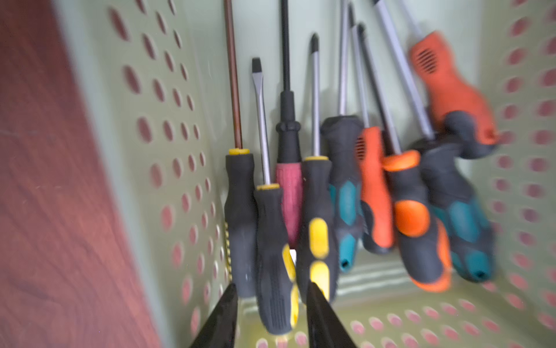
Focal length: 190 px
If the camera rolled a full turn around its lens axis, which side of the image would the bright steel shaft at pixel <404, 69> be on, left or right?
(A) left (B) right
=> (B)
Is the list [the screwdriver at pixel <276, 286>, the bright steel shaft at pixel <404, 69>] already sorted by image x from smallest to largest, with x growing rightward?
(A) no (B) yes
=> (B)
Which has less clearance from the photo's top edge, the screwdriver at pixel <276, 286> or the bright steel shaft at pixel <404, 69>?
(A) the bright steel shaft (B) the screwdriver
=> (A)
